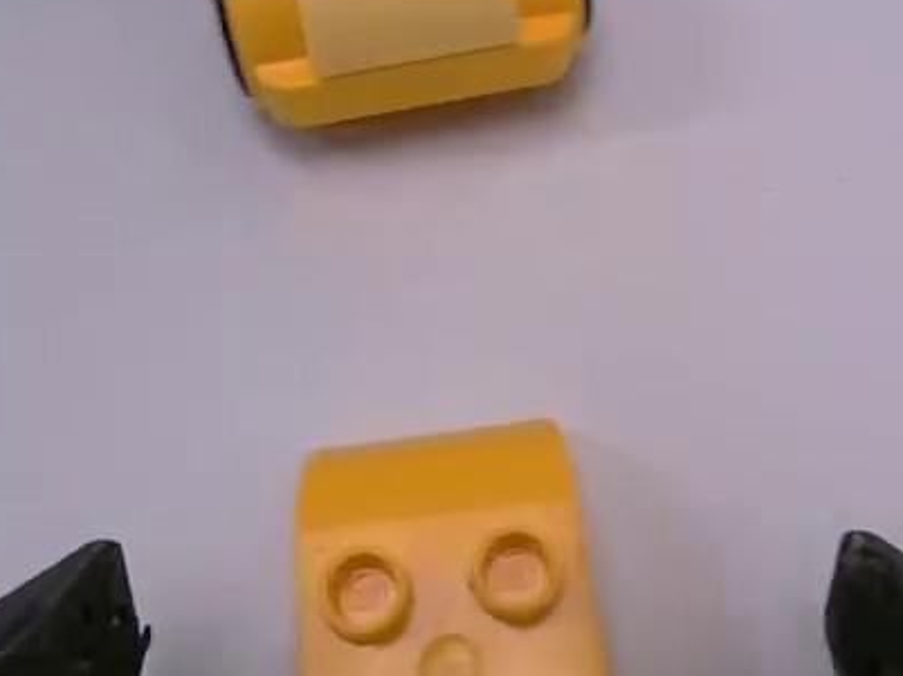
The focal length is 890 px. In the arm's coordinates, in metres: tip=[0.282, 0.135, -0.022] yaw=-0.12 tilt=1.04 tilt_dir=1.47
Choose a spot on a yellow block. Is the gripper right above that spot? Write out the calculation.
Yellow block: at (452, 636)
Where the gripper would land: (483, 589)
Offset right in the picture: about -0.003 m
Offset up in the picture: about -0.005 m
Picture right, in the arm's axes = (cos(yaw), sin(yaw)) = (cos(-0.12), sin(-0.12)) = (0.993, -0.120)
Picture up, in the arm's axes = (-sin(yaw), cos(yaw)) = (0.120, 0.993)
Move = offset right * picture right + offset up * picture up = -0.003 * (0.993, -0.120) + (-0.005) * (0.120, 0.993) = (-0.004, -0.005) m
Goal = tip + move = (0.282, 0.135) + (-0.004, -0.005) = (0.278, 0.130) m
Length of the move = sqrt((-0.004)^2 + (-0.005)^2) = 0.006 m
Lined up (within 0.02 m)? 0.006 < 0.02, so yes
